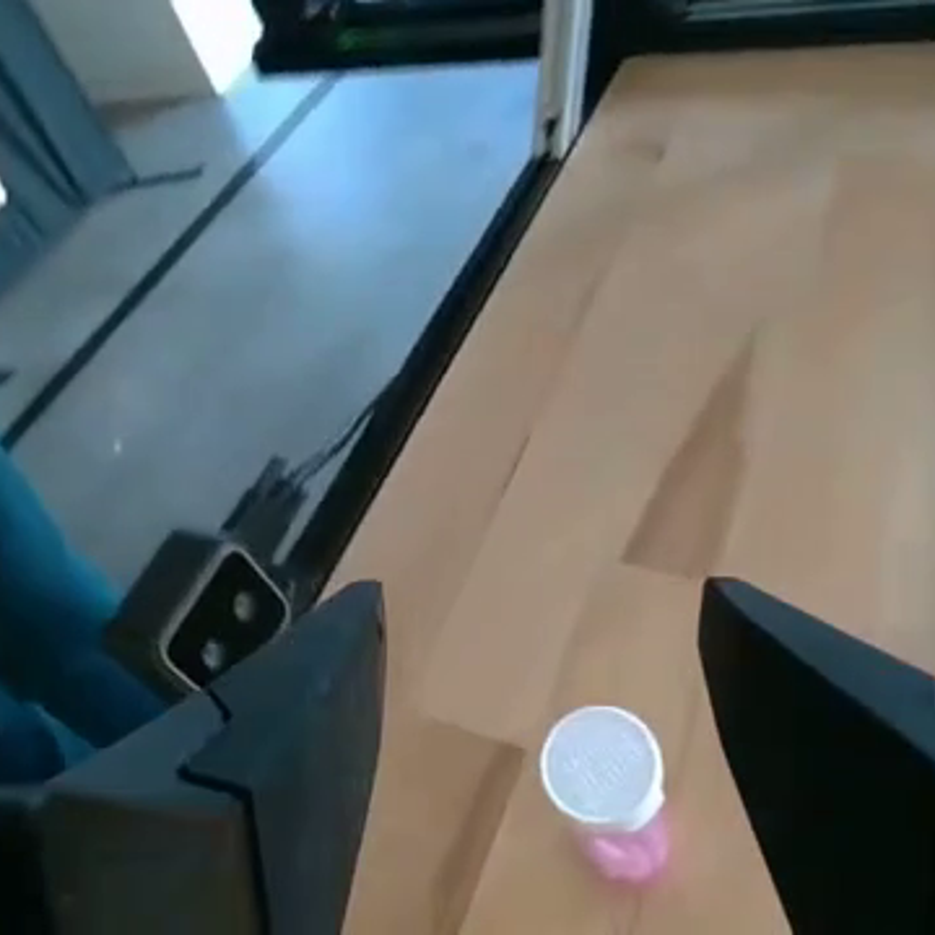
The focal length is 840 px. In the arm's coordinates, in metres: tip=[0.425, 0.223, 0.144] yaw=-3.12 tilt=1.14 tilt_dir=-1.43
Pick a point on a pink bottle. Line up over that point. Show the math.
Pink bottle: at (609, 785)
Going straight down, the gripper lands at: (660, 929)
Gap right in the image ≈ -0.004 m
Gap up in the image ≈ 0.012 m
Image right, in the arm's axes = (cos(yaw), sin(yaw)) = (cos(-3.12), sin(-3.12)) = (-1.000, -0.022)
Image up, in the arm's axes = (-sin(yaw), cos(yaw)) = (0.022, -1.000)
Move = gap right × image right + gap up × image up = -0.004 × (-1.000, -0.022) + 0.012 × (0.022, -1.000) = (0.004, -0.012) m
New position = tip + move = (0.425, 0.223) + (0.004, -0.012) = (0.429, 0.211) m
Length of the move = √(0.004² + (-0.012)²) = 0.013 m
Lined up already (within 0.02 m)? 0.013 < 0.02, so yes
